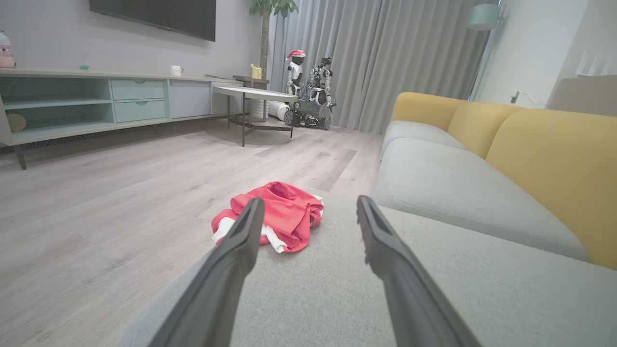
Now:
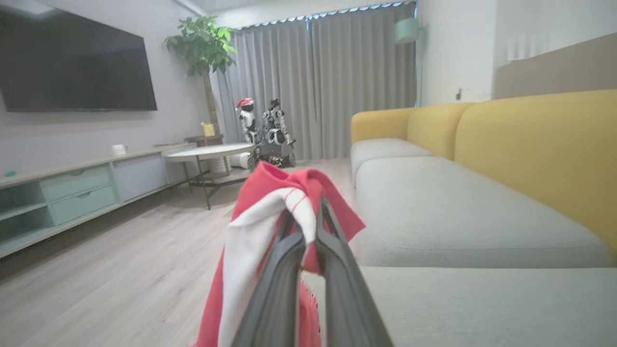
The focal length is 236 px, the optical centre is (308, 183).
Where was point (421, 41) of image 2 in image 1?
[495, 32]
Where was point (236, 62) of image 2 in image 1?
[299, 9]
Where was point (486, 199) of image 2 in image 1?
[496, 190]
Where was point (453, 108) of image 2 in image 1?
[502, 109]
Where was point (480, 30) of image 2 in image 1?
[560, 35]
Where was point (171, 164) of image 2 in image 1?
[217, 95]
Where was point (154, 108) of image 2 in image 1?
[212, 39]
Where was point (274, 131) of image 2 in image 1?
[318, 90]
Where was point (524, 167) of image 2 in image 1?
[545, 176]
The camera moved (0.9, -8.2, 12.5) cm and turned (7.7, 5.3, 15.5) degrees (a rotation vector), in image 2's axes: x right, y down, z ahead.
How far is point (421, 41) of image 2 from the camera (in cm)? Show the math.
Match in image 1: (495, 32)
Lens distortion: too large to triangulate
Estimated depth ≈ 306.0 cm
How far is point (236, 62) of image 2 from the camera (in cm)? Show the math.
Match in image 1: (299, 9)
Lens distortion: small
Corrected for the turn = (299, 9) rotated by (-7.7, -5.3, -15.5) degrees = (240, 62)
Shift in x = 240 - 236 = 4 px, too small to triangulate
Estimated depth ≈ 375.2 cm
